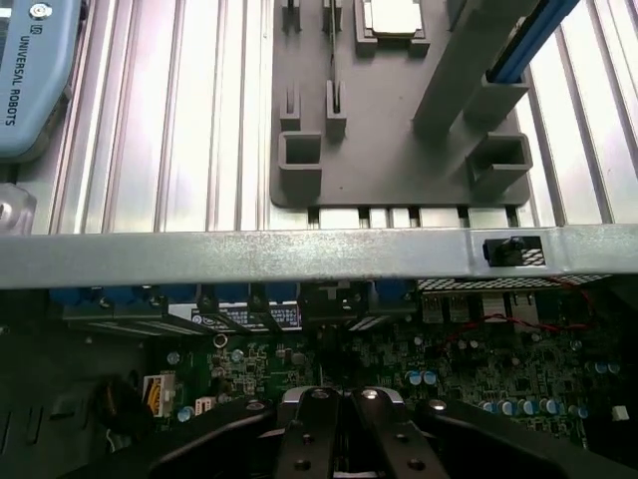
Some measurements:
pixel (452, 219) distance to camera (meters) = 0.31
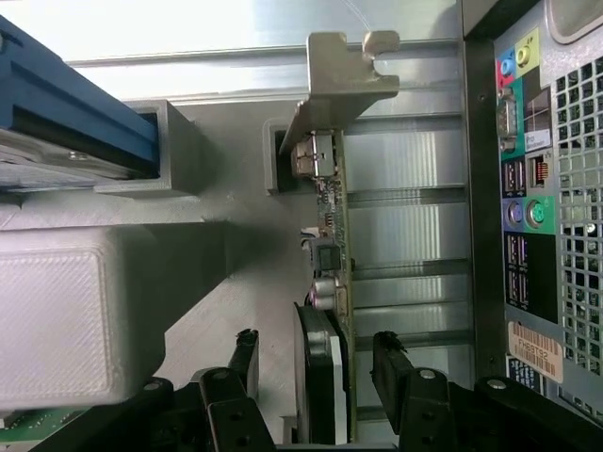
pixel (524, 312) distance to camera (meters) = 0.17
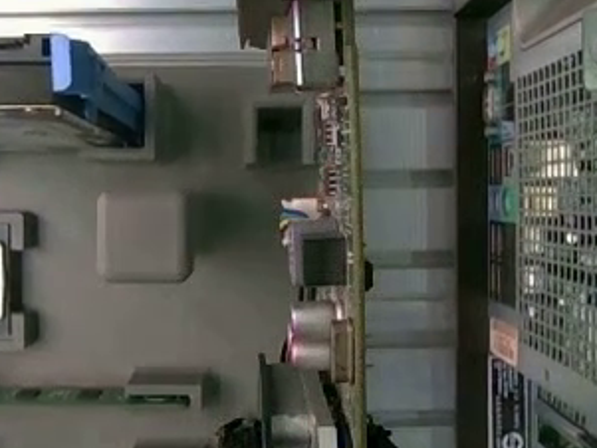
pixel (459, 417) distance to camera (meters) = 0.38
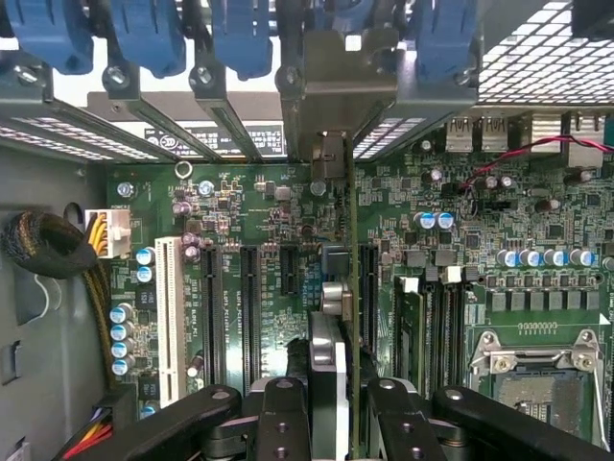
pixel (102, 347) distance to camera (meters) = 0.20
